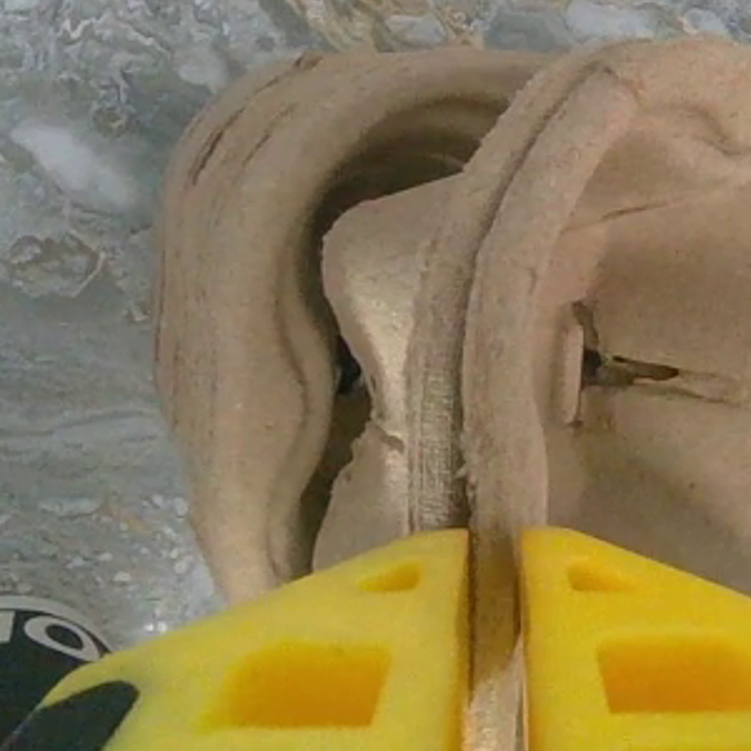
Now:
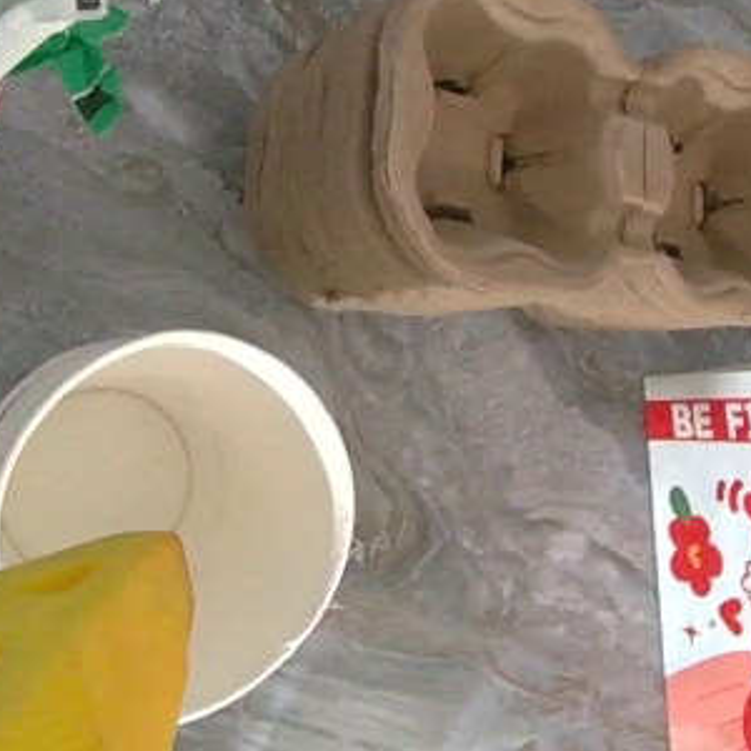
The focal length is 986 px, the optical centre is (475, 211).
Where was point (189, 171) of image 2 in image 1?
[138, 251]
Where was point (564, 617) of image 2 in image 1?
out of view
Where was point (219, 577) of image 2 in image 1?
out of view
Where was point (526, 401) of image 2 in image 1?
hidden
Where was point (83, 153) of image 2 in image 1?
out of view
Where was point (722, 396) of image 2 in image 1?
out of view
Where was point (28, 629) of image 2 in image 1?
on the gripper
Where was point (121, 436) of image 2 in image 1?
out of view
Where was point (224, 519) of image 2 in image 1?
out of view
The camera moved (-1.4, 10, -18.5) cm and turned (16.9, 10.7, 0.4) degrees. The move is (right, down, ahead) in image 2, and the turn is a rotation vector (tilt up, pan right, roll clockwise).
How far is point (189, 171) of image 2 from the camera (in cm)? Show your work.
In image 1: (138, 251)
Lens distortion: small
Corrected for the turn = (138, 251) rotated by (-16.9, -10.7, -0.4) degrees = (-114, 577)
Shift in y = 577 - 171 = 406 px
Pixels from centre = 577 - 211 = 366 px
Depth = (focal length × move down - pixels from centre × move ahead) / shift = (986 × 10 - 366 × (-18.5)) / 406 = (9860 - (-6771)) / 406 = 16631 / 406 = 41.0 cm
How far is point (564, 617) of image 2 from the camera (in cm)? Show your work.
In image 1: out of view, so can't triangulate
Estimated depth ≈ 46.3 cm
